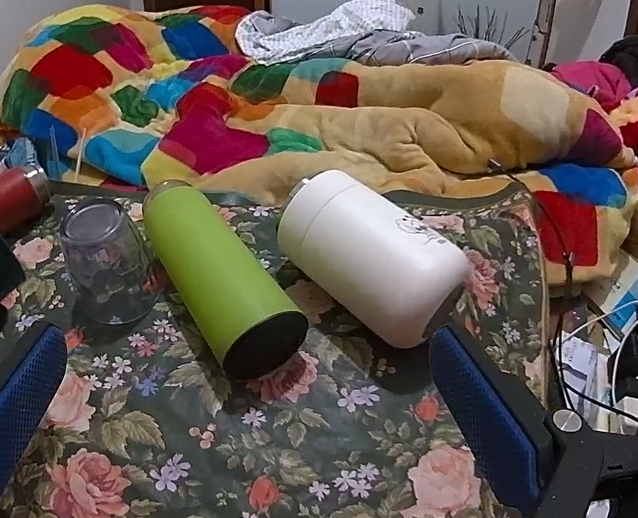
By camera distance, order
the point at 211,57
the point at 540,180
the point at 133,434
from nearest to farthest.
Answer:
the point at 133,434 < the point at 540,180 < the point at 211,57

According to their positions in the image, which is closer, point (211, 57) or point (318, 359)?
point (318, 359)

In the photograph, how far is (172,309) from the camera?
33.4 cm

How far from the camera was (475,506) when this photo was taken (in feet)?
0.785

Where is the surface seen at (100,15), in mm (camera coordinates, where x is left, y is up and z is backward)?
(505, 578, -820)

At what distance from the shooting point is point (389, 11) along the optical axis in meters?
0.939

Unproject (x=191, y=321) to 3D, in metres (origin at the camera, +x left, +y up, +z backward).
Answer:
(0.098, -0.050, -0.328)

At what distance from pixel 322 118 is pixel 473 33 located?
1.656 meters

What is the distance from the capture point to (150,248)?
37.2cm

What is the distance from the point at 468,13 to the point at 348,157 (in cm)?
170.1

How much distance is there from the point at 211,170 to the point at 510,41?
192.3 cm

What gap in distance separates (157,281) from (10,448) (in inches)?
11.46

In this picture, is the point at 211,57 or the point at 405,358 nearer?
the point at 405,358

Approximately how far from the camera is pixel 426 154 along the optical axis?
2.074ft

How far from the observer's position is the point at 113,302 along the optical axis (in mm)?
303

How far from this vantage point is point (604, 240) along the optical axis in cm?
55.9

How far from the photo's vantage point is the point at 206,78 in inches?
30.37

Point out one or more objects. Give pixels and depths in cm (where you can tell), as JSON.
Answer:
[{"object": "clear glass", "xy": [107, 262]}, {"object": "green bottle", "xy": [223, 280], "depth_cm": 28.3}, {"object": "patchwork quilt", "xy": [258, 108], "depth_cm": 73.4}, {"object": "floral table", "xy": [230, 473], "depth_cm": 25.0}, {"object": "white bottle", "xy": [374, 255], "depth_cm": 28.5}]
